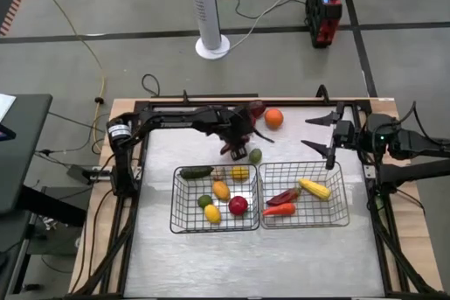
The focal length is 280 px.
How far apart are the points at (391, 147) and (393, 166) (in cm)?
26.4
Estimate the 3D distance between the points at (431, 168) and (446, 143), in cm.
15.3
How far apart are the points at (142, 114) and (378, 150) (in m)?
0.611
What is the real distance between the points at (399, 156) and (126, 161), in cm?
74.6
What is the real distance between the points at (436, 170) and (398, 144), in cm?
22.4
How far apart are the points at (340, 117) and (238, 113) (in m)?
0.298
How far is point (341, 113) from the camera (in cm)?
73.9
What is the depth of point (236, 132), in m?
0.930
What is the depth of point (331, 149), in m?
0.748
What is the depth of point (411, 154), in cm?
69.8
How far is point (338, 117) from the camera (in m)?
0.744
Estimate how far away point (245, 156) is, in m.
0.951
